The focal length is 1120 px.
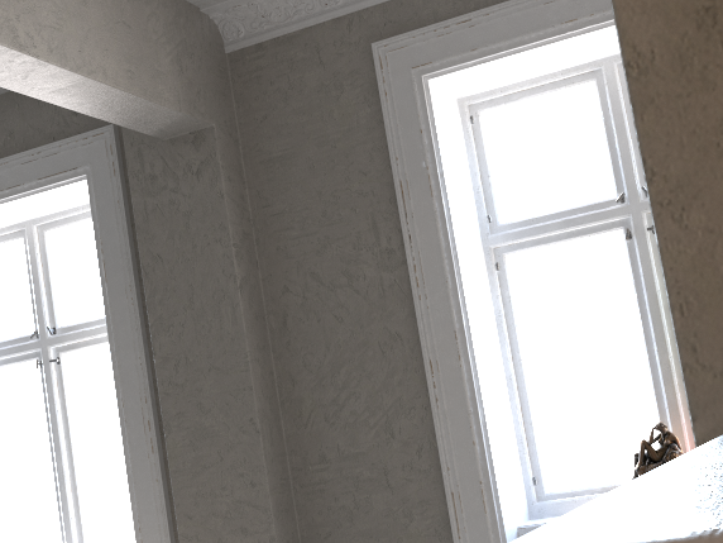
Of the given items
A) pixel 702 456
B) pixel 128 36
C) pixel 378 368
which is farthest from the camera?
pixel 378 368

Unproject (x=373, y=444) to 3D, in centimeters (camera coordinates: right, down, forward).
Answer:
(5, 72, 462)

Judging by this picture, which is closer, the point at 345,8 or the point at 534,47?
the point at 534,47

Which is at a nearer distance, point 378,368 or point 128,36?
point 128,36

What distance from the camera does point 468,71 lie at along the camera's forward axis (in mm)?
4619

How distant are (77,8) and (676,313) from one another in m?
3.59

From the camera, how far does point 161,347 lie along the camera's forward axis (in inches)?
191

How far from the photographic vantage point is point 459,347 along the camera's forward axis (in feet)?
14.7

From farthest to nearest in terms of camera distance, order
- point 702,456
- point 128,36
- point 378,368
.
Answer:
point 378,368
point 128,36
point 702,456

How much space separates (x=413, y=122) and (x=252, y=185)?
2.64 feet

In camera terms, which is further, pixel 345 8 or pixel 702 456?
pixel 345 8

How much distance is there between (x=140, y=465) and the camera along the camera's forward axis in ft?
16.6

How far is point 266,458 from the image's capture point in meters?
4.62

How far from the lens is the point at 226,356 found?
4711 millimetres

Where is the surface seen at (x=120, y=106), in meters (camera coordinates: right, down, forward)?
(-0.94, -0.64, 4.42)

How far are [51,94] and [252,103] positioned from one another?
105 cm

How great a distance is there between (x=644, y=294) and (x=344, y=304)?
4.09 feet

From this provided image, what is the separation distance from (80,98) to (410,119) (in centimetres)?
131

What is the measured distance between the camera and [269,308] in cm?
487

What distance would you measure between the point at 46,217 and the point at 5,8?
228 cm

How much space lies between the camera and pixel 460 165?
4819mm

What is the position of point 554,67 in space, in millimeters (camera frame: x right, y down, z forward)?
(815, -858, 4746)

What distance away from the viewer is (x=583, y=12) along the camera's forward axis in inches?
172
